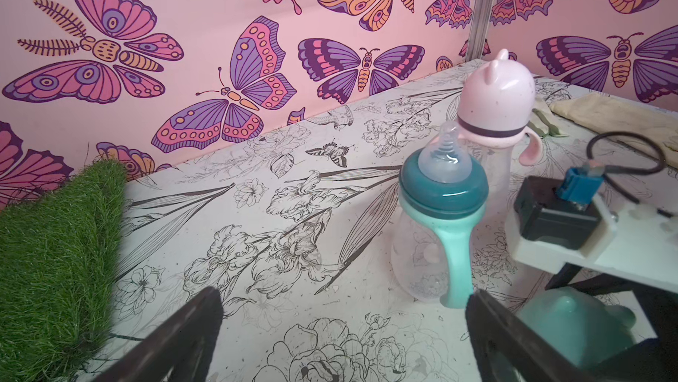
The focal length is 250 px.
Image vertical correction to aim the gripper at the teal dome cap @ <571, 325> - down
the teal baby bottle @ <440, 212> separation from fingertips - 11 cm
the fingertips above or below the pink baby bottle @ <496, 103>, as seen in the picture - below
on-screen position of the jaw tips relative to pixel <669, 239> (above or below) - below
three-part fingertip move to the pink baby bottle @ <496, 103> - 15 cm right, 2 cm up and 18 cm forward
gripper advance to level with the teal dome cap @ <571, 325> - 5 cm
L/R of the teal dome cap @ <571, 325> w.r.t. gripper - right
